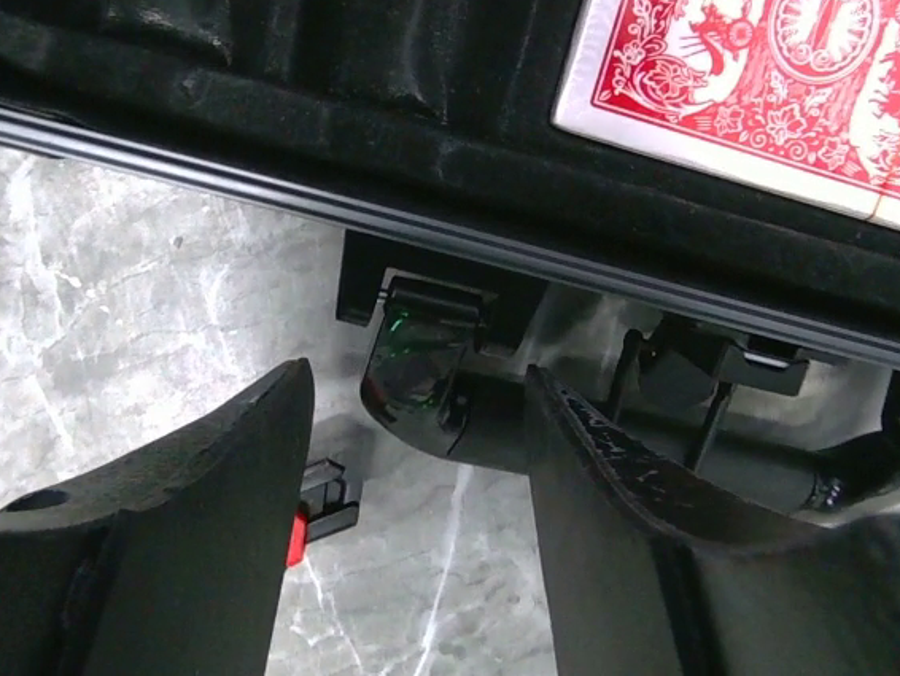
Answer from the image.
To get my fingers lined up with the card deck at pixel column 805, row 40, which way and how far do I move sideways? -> Right by 0.075 m.
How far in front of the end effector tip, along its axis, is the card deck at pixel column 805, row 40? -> 0.041 m.
